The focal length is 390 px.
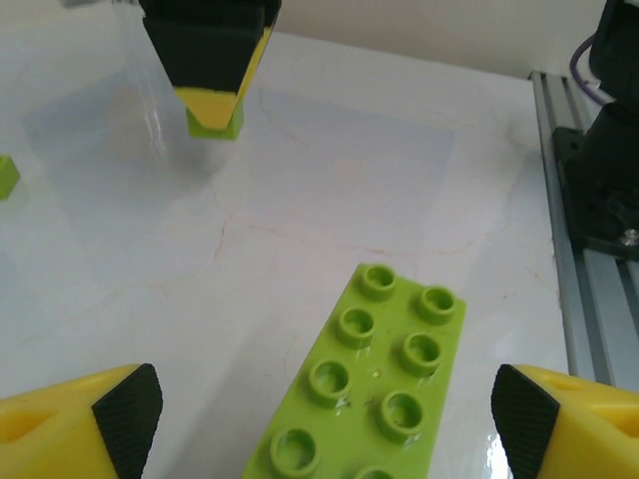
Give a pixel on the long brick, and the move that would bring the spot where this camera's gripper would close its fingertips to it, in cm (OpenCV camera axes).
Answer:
(371, 394), offset (0.9, -0.2, -1.0)

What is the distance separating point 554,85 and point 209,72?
53.0 cm

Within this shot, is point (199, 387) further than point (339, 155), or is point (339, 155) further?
point (339, 155)

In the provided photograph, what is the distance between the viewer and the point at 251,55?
8.25 inches

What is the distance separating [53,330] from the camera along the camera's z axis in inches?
8.13

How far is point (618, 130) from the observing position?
30.5 cm

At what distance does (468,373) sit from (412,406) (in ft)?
0.47

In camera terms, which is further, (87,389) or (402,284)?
(402,284)

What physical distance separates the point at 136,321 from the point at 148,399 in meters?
0.14

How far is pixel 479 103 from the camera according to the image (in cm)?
47.5

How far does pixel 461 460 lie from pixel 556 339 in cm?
9.9

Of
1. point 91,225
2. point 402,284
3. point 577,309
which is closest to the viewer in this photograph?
point 402,284

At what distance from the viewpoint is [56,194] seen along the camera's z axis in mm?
291

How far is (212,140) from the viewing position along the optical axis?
0.36 m

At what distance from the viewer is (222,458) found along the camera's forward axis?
0.548 ft

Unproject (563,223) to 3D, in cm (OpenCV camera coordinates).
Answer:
(19.4, -1.3, 30.9)

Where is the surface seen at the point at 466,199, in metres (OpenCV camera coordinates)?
(0.121, -0.033, 0.323)

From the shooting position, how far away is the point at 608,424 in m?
0.06
